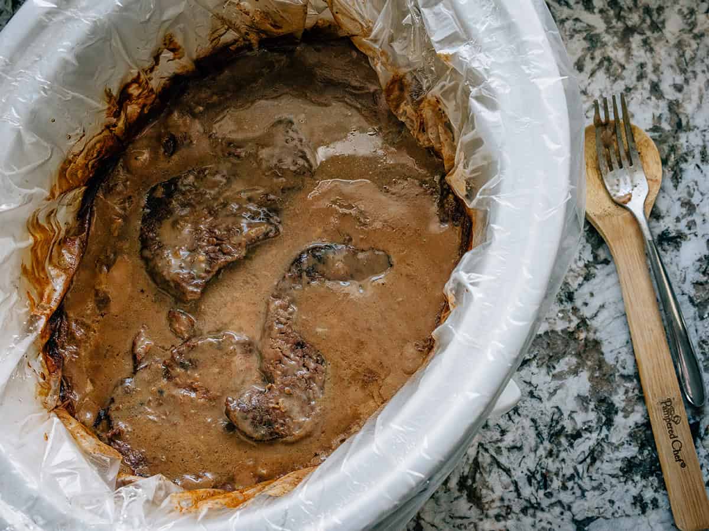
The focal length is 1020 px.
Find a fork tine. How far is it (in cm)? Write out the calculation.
Location: (599, 139)
Edge pixels: (595, 100), (603, 174)
Size in the image = √((603 − 595)² + (174 − 100)²) = 74 px
Real size ≈ 4.4 cm
Distance = focal length × real size ÷ size in the image = 1020 × 4.4 ÷ 74 = 60.6 cm
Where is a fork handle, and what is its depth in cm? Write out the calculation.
Location: (674, 325)
Edge pixels: (643, 216), (699, 406)
Size in the image = √((699 − 643)² + (406 − 216)²) = 198 px
Real size ≈ 11.7 cm
Distance = focal length × real size ÷ size in the image = 1020 × 11.7 ÷ 198 = 60.3 cm
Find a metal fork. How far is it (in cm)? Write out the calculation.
Location: (634, 200)
Edge pixels: (604, 98), (699, 404)
Size in the image = √((699 − 604)² + (404 − 98)²) = 320 px
Real size ≈ 19.0 cm
Distance = focal length × real size ÷ size in the image = 1020 × 19.0 ÷ 320 = 60.6 cm
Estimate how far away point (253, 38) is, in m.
0.59
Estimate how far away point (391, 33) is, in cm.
53.9
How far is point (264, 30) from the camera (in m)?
0.58
